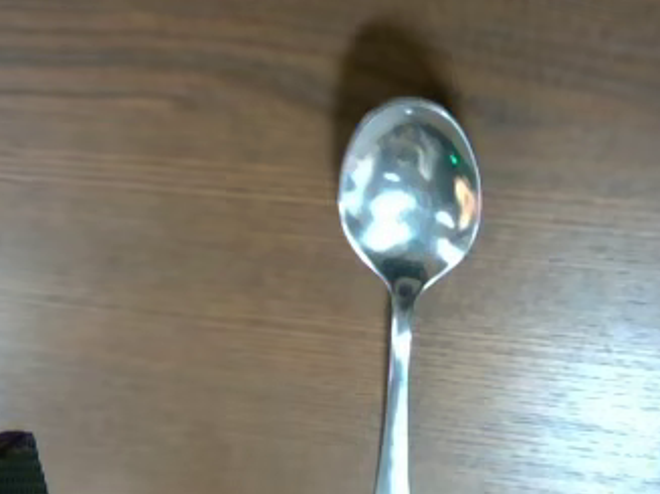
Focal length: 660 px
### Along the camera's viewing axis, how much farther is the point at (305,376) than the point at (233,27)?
0.044 m

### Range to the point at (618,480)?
0.226 m

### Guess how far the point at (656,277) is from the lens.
0.194 m

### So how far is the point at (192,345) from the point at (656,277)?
0.155 m

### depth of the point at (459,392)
0.223 m

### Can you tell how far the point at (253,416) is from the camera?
0.242 m

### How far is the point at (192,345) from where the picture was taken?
0.235 m

